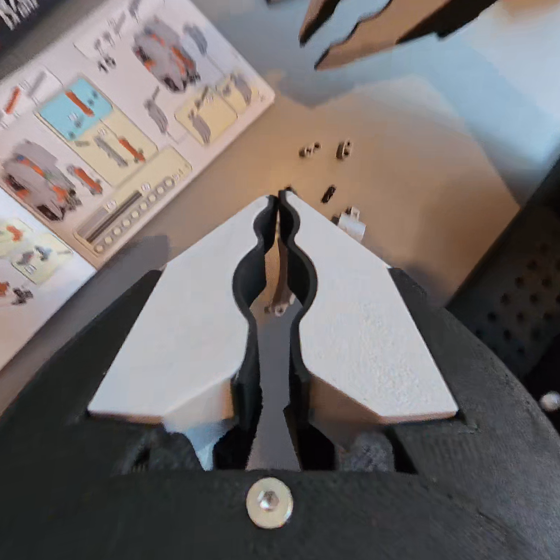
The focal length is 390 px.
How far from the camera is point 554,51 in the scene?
13.93 inches

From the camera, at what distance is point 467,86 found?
0.33m

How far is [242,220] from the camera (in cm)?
11.4

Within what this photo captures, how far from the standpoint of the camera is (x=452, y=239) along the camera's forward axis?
347 millimetres

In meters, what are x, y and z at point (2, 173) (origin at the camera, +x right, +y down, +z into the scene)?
(-0.178, -0.071, 0.243)

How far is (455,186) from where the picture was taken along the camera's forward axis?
1.122 ft

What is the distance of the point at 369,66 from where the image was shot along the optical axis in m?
0.31

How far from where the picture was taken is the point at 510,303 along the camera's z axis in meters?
0.34

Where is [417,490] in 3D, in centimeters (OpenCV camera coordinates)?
(1.8, 2.7, 5.5)

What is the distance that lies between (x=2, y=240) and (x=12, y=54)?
12.3 cm

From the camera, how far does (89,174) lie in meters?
0.26

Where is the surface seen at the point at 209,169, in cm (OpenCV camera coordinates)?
(-5.2, -8.6, 28.3)

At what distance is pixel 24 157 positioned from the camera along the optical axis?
243 millimetres
